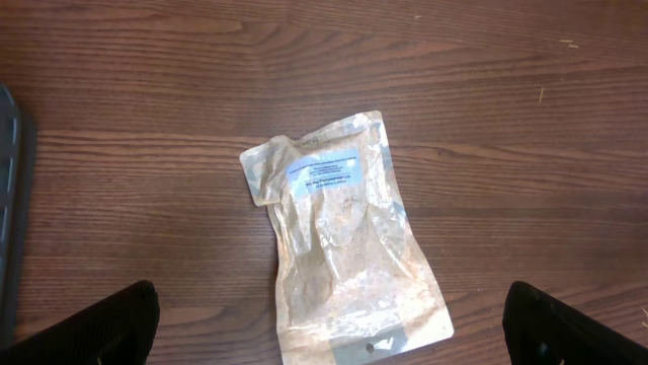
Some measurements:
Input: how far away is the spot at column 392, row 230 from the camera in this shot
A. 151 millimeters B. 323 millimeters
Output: B
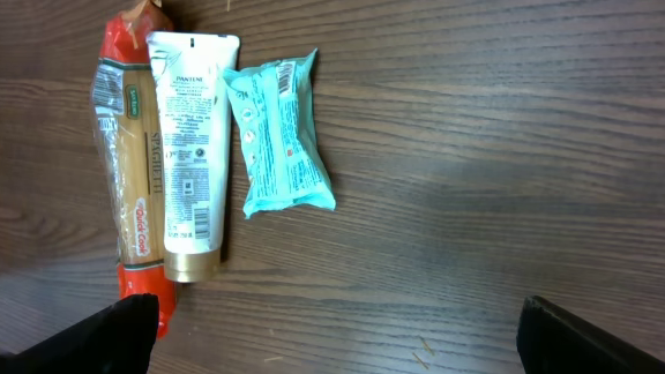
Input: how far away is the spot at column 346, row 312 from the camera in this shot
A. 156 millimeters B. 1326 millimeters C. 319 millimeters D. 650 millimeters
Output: C
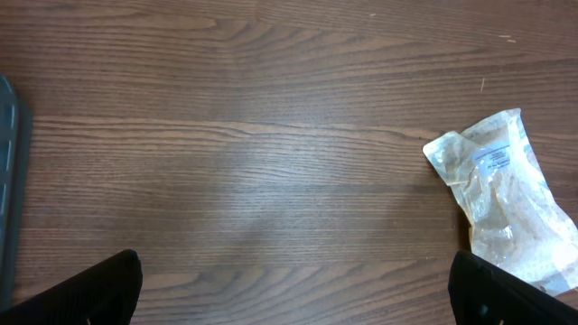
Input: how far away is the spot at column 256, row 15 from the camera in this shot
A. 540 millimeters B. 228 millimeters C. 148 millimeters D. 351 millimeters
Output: D
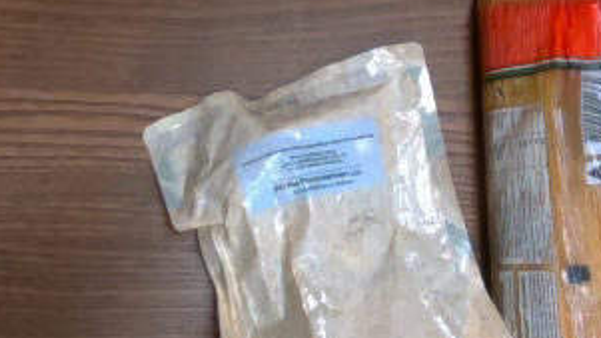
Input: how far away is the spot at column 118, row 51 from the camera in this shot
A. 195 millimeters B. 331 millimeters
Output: B
